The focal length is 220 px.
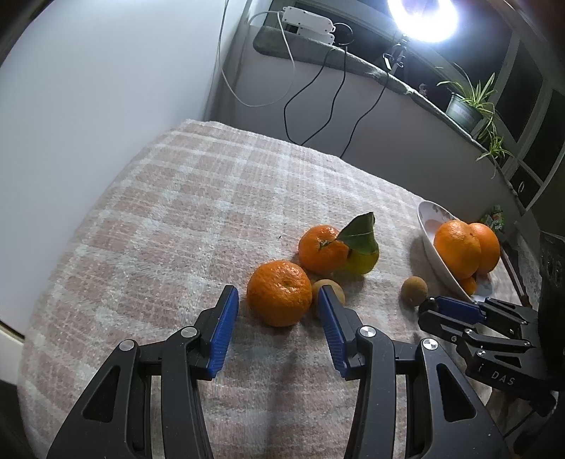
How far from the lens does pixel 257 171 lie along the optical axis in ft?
0.749

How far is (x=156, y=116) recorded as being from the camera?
22.7 centimetres

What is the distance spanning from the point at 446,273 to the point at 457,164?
65.8 cm

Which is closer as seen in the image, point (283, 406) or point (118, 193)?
point (283, 406)

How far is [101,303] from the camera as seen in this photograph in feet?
0.314

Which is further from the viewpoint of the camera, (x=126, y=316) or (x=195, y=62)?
(x=195, y=62)

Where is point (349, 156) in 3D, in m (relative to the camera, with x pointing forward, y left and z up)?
(0.590, -0.209, 0.233)

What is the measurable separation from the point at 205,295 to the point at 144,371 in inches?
2.62

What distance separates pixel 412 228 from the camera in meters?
0.262

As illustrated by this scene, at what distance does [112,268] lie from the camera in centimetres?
11.2

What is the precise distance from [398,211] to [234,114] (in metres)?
0.476

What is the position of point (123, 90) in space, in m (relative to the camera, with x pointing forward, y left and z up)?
(0.136, 0.152, 0.142)

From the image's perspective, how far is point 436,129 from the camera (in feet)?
1.558

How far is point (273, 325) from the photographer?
0.386ft

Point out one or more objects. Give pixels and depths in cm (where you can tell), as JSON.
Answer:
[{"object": "pink-and-white checked cloth", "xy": [184, 211], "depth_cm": 16.4}, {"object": "grey ledge", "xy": [371, 71], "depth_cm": 39.3}, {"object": "white power strip", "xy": [309, 25]}, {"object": "plain white wall", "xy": [88, 88]}, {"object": "bright round lamp", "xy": [422, 13]}, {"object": "potted plant", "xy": [465, 105]}]

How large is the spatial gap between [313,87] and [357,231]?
1.531ft

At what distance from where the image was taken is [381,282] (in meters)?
0.178

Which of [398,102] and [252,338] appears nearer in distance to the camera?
[252,338]
